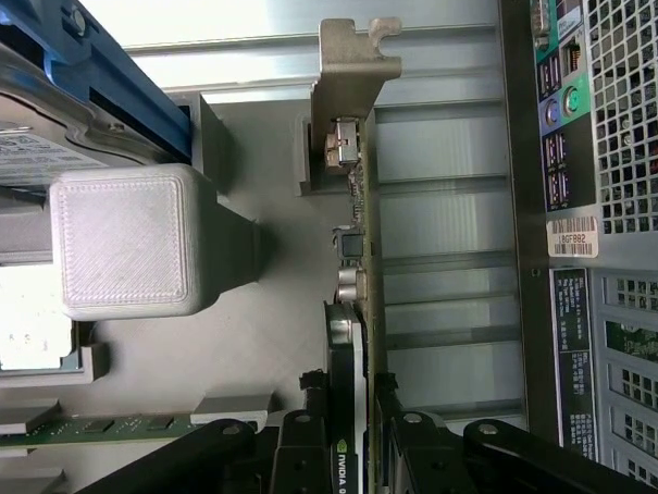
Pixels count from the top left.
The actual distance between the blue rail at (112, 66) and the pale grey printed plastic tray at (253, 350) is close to 0.15 m.
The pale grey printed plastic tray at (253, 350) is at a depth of 0.22 m.
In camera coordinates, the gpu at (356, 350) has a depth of 0.14 m.
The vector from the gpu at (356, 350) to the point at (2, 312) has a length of 0.17 m.
